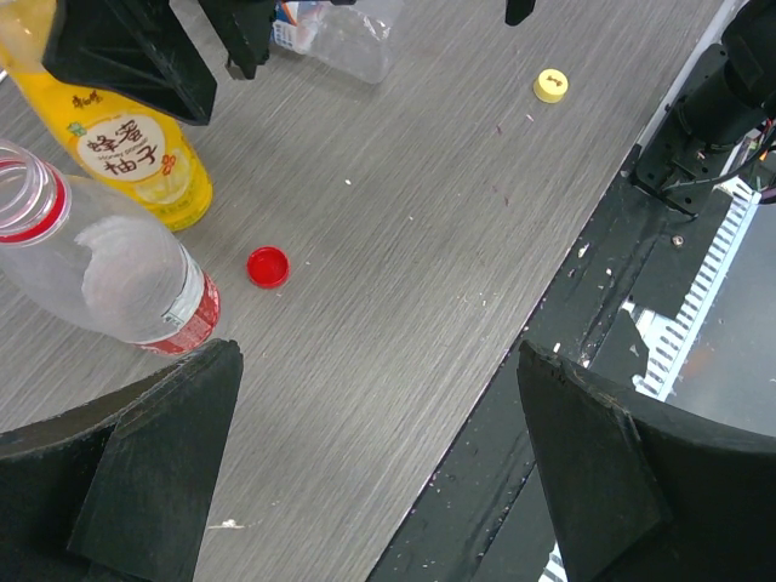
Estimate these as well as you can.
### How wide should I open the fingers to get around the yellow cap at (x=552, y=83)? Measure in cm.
3.5 centimeters wide.

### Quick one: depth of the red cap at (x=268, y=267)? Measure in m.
Approximately 0.372 meters.

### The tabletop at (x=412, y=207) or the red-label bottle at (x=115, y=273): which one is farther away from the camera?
I think the tabletop.

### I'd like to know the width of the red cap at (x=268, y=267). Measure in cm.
About 3.2 centimeters, judging by the image.

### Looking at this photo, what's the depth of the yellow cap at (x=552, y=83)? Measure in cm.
Roughly 44.6 centimeters.

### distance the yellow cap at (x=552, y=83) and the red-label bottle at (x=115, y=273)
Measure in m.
I get 0.413 meters.

